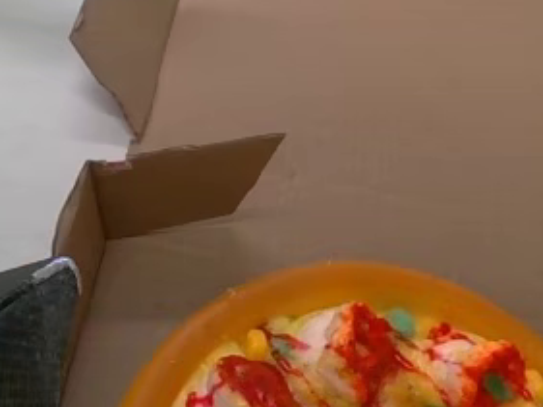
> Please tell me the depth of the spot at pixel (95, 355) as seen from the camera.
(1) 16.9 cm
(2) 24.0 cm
(2)
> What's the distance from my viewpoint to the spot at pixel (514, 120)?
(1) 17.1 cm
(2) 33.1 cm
(2)
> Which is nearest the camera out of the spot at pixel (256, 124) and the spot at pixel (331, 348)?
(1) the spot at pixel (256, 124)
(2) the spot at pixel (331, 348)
(2)
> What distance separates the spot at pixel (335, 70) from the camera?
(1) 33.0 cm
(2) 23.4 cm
(1)
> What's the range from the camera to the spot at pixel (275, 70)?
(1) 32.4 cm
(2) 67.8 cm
(1)
